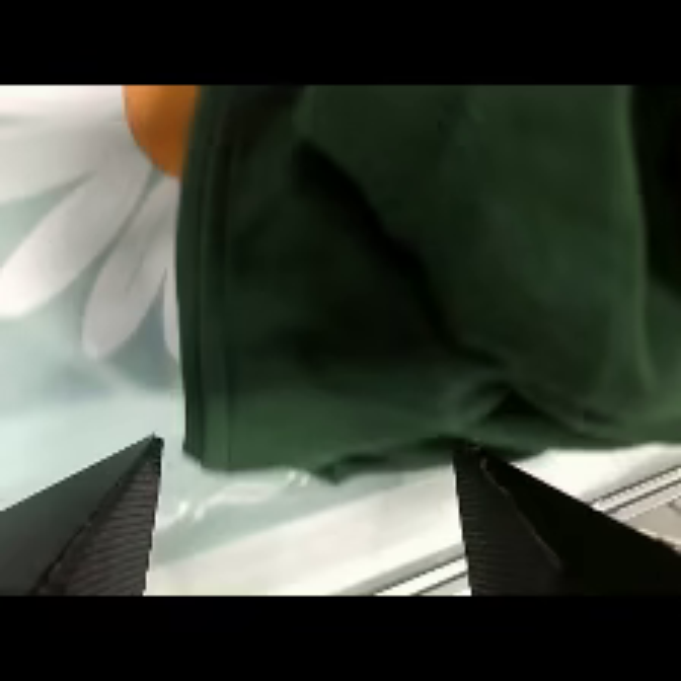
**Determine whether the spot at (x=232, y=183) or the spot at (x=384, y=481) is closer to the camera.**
spot at (x=232, y=183)

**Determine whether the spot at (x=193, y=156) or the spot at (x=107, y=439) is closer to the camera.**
spot at (x=193, y=156)

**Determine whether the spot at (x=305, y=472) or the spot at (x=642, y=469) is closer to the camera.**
spot at (x=305, y=472)

